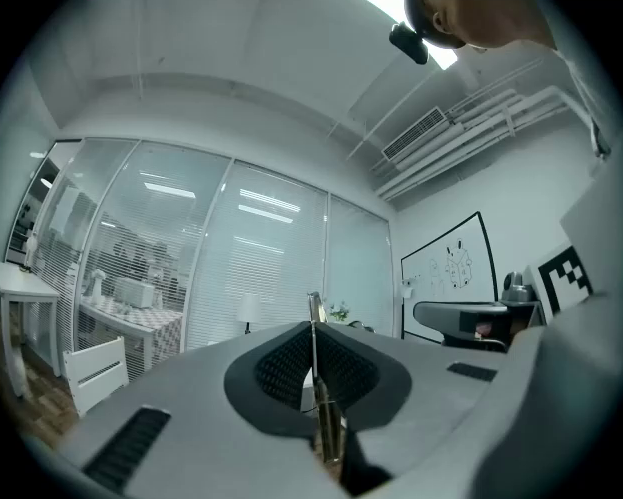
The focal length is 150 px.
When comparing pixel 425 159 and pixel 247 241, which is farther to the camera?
pixel 425 159

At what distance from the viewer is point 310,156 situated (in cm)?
168.8

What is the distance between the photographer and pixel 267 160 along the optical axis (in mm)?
1414

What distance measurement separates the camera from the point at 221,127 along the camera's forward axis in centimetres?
125.6

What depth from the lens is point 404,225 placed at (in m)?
2.032

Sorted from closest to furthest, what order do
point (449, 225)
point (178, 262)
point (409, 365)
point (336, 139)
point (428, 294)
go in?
point (409, 365) → point (178, 262) → point (428, 294) → point (449, 225) → point (336, 139)

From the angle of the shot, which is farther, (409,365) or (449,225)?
(449,225)

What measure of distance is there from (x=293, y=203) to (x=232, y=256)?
2.477ft

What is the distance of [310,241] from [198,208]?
3.325 feet

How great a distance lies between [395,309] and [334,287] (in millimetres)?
979

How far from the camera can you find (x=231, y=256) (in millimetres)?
1080

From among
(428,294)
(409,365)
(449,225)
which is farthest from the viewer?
(449,225)

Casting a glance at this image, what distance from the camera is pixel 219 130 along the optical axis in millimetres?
1239

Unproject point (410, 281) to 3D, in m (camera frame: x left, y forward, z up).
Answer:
(-1.092, 1.474, -0.355)

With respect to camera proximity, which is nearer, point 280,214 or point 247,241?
point 247,241

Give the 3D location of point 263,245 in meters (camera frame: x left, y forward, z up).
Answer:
(0.396, 1.214, 0.033)

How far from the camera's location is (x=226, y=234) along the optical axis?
1098mm

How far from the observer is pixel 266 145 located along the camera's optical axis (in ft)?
4.763

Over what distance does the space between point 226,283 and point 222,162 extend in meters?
1.119

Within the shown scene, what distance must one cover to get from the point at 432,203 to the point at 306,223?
1.726 metres

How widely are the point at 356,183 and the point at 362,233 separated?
74.3 cm

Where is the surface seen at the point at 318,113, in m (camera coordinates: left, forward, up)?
(-0.096, 1.689, 1.911)

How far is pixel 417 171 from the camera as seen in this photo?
1588 millimetres
